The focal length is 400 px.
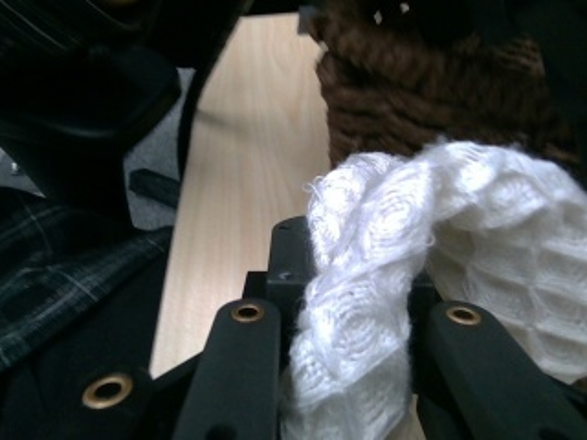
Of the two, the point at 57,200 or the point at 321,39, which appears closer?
the point at 321,39

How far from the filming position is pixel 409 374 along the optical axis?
73 mm

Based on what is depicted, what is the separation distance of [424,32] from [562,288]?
6.2cm

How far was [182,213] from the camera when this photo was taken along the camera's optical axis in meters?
0.22

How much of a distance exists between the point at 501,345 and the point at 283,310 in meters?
0.04

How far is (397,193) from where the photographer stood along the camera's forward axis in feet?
0.23

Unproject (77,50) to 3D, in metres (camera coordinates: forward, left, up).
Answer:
(0.185, 0.100, 0.079)

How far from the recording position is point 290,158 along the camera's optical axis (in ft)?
0.80

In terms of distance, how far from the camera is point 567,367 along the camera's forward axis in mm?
81

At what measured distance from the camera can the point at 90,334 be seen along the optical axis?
8.93 inches

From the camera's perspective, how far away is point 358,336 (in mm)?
64

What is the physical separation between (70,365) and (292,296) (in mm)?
196

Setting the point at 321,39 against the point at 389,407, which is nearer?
the point at 389,407

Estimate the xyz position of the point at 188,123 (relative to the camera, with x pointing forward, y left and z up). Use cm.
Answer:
(26.6, 7.1, 6.4)

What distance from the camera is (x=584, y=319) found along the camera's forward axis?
2.94 inches

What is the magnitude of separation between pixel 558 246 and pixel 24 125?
0.832ft

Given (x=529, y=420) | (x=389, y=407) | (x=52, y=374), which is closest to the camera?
(x=529, y=420)
